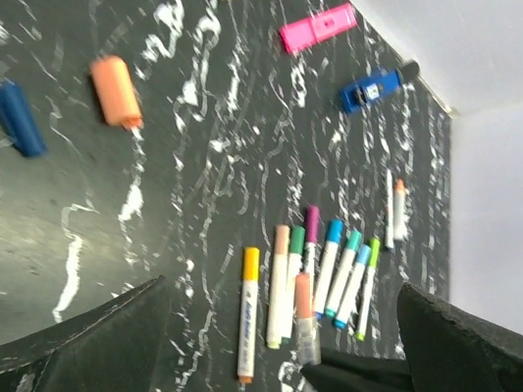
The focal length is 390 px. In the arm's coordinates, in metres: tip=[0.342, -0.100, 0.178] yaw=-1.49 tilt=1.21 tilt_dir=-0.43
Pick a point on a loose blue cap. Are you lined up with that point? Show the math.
Loose blue cap: at (18, 118)
Going straight down, the gripper lands at: (86, 279)
Gap right in the picture ≈ -0.048 m
Gap up in the picture ≈ 0.093 m
Picture right, in the arm's axes = (cos(yaw), sin(yaw)) = (cos(-1.49), sin(-1.49)) = (0.081, -0.997)
Picture up, in the arm's axes = (-sin(yaw), cos(yaw)) = (0.997, 0.081)
Move = gap right × picture right + gap up × picture up = -0.048 × (0.081, -0.997) + 0.093 × (0.997, 0.081) = (0.089, 0.055) m
Goal = tip + move = (0.342, -0.100) + (0.089, 0.055) = (0.431, -0.045) m
Distance to move = √(0.089² + 0.055²) = 0.105 m
Lined up (within 0.02 m)? 0.105 ≥ 0.02, so no
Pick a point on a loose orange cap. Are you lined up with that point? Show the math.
Loose orange cap: at (116, 89)
Going straight down, the gripper lands at: (86, 279)
Gap right in the picture ≈ 0.004 m
Gap up in the picture ≈ 0.125 m
Picture right, in the arm's axes = (cos(yaw), sin(yaw)) = (cos(-1.49), sin(-1.49)) = (0.081, -0.997)
Picture up, in the arm's axes = (-sin(yaw), cos(yaw)) = (0.997, 0.081)
Move = gap right × picture right + gap up × picture up = 0.004 × (0.081, -0.997) + 0.125 × (0.997, 0.081) = (0.125, 0.006) m
Goal = tip + move = (0.342, -0.100) + (0.125, 0.006) = (0.467, -0.094) m
Distance to move = √(0.125² + 0.006²) = 0.125 m
Lined up (within 0.02 m)? 0.125 ≥ 0.02, so no
